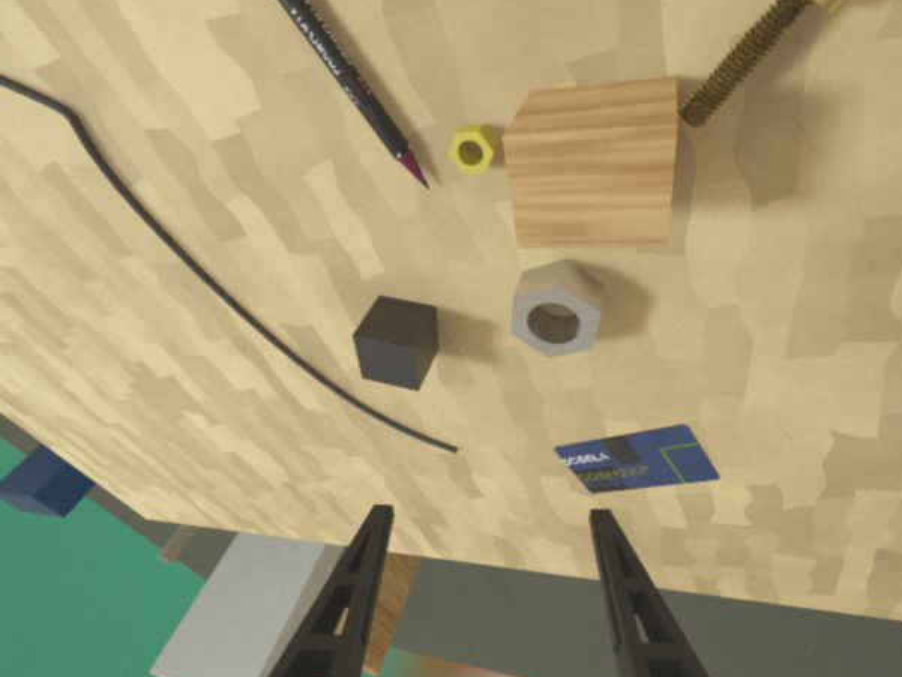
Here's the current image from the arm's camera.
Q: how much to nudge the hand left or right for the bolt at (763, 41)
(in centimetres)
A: 7.5 centimetres to the right
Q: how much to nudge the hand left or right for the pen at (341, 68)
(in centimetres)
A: 5.7 centimetres to the left
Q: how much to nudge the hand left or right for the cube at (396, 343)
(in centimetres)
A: 4.7 centimetres to the left
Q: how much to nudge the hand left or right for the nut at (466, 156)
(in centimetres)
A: 1.2 centimetres to the left
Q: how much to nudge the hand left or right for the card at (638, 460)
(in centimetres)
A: 9.1 centimetres to the right
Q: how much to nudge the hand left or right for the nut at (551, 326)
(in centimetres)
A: 2.8 centimetres to the right
